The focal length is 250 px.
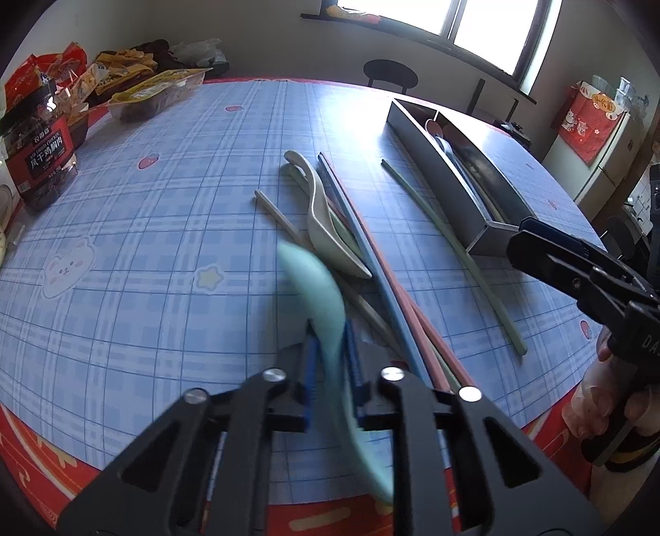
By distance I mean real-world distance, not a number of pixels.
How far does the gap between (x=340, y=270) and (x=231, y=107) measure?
12.47 inches

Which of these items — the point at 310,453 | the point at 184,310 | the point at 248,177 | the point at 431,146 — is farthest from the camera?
the point at 431,146

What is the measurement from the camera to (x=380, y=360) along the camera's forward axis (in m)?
0.087

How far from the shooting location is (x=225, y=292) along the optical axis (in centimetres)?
13.7

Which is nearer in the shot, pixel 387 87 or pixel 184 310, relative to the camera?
pixel 184 310

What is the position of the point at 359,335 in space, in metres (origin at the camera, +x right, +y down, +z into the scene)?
(0.012, 0.030, 0.103)

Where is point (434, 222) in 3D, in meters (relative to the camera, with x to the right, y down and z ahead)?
(0.091, -0.037, 0.206)

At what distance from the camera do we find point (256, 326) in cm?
12.8

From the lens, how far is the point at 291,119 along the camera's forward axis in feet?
0.953

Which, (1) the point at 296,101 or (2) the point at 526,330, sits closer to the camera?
(2) the point at 526,330

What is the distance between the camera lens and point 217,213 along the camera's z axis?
0.172 metres

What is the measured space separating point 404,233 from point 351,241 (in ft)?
0.168

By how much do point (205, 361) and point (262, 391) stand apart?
0.062 metres

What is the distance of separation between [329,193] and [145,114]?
1.090 ft

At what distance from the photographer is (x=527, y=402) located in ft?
0.385

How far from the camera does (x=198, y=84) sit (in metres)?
0.338

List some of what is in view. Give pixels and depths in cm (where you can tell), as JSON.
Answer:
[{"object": "white fridge", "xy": [606, 164]}, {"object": "table", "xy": [123, 247], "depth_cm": 13.9}, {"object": "mint spoon", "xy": [317, 288], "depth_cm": 11.6}]

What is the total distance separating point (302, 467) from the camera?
0.089 metres
